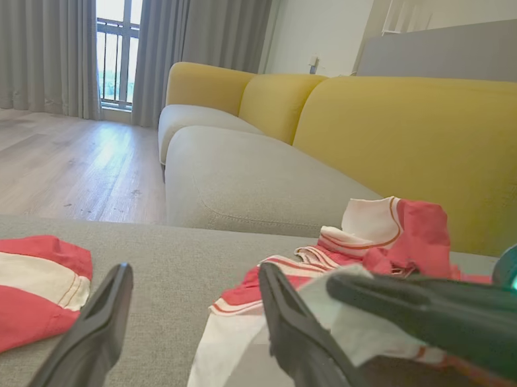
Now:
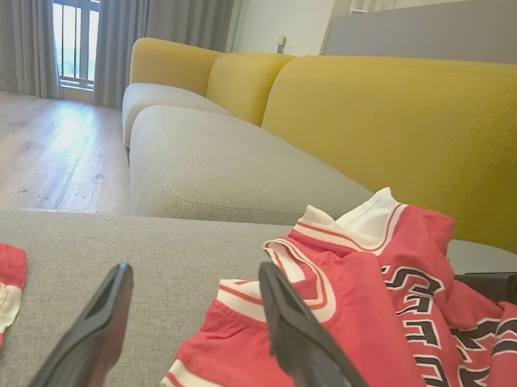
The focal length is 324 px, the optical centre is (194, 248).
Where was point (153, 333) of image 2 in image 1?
[194, 318]
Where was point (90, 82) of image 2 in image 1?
[129, 103]
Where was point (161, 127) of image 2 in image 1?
[196, 147]
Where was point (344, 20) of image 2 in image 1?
[377, 41]
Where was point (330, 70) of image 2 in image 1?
[361, 90]
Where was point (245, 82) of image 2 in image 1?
[277, 102]
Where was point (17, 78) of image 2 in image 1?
[62, 100]
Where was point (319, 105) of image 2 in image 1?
[350, 124]
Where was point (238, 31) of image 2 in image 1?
[271, 53]
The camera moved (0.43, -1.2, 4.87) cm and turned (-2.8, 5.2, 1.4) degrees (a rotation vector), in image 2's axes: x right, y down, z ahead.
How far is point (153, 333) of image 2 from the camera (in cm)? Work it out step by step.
Match in image 1: (194, 318)
Lens distortion: small
With the camera's turn undone = (194, 318) rotated by (2.8, -5.2, -1.4) degrees = (166, 302)
Disparity in y = 302 - 333 = -31 px
Pixels from centre = 302 - 248 = 54 px
Depth = (focal length * move down - pixels from centre * move ahead) / disparity = (324 * (-1.2) - 54 * 4.87) / (-31) = (-388.8 - 262.98) / (-31) = -651.78 / (-31) = 21.0 cm
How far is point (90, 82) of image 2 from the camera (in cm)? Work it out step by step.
Match in image 1: (129, 103)
Lens distortion: small
With the camera's turn undone = (129, 103) rotated by (2.8, -5.2, -1.4) degrees = (92, 82)
Disparity in x = 92 - 90 = 2 px, too small to triangulate
Depth by eye ≈ 331.4 cm
